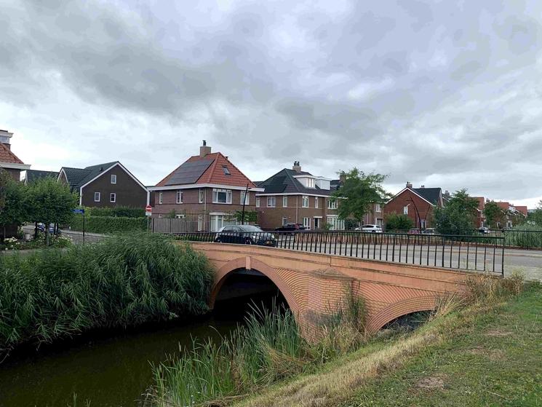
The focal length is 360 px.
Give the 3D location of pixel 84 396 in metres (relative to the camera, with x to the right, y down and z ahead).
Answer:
(-4.53, 4.69, 8.79)

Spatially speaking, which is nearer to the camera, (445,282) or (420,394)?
(420,394)

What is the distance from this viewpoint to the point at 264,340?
7.41m

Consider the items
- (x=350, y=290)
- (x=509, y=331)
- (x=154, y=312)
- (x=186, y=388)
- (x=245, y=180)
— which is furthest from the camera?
(x=245, y=180)

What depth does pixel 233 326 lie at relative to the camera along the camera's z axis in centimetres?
1501

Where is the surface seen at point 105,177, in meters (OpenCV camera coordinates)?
(-20.75, -3.28, 45.19)

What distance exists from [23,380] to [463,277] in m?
11.2

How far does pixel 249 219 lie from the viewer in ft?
122

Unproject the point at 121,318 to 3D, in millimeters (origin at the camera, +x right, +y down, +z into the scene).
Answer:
(-5512, 4228, 13289)

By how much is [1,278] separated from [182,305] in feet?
21.4

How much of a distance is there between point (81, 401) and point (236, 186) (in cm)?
2868

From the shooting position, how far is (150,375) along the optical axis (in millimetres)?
10266

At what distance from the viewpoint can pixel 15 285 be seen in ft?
36.8

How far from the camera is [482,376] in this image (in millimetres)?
3844

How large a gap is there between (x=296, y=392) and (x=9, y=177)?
18681 millimetres

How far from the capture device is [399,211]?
198 feet

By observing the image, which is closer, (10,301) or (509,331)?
(509,331)

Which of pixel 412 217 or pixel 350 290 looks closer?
pixel 350 290

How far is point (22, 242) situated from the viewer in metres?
20.3

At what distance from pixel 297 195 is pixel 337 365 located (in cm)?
3716

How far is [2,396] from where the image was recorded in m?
8.77

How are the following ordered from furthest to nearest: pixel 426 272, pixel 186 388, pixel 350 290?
pixel 350 290, pixel 426 272, pixel 186 388

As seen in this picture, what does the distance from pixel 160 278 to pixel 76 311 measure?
3.44 m
